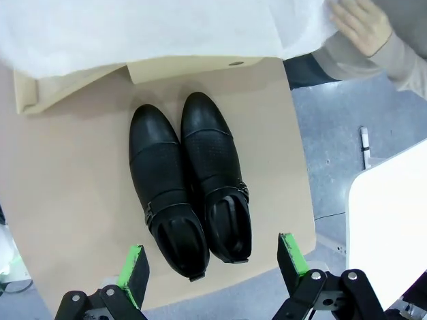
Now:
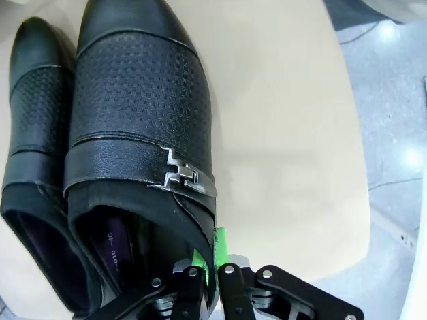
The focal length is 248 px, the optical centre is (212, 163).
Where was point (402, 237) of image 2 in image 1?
[338, 248]
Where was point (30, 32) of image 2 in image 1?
[152, 115]
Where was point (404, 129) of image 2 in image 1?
[341, 171]
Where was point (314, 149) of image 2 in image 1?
[287, 190]
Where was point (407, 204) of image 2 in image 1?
[345, 232]
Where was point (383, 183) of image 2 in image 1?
[323, 215]
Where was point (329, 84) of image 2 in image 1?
[295, 159]
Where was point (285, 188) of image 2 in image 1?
[273, 209]
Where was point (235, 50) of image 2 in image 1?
[255, 143]
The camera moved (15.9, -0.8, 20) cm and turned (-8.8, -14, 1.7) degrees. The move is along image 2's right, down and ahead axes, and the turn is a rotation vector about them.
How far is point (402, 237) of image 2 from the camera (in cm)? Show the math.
Same point in image 1: (338, 248)
Lens distortion: too large to triangulate
Estimated depth ≈ 41.8 cm
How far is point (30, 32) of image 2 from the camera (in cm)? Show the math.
Same point in image 1: (152, 115)
Lens distortion: too large to triangulate
Estimated depth ≈ 15.5 cm
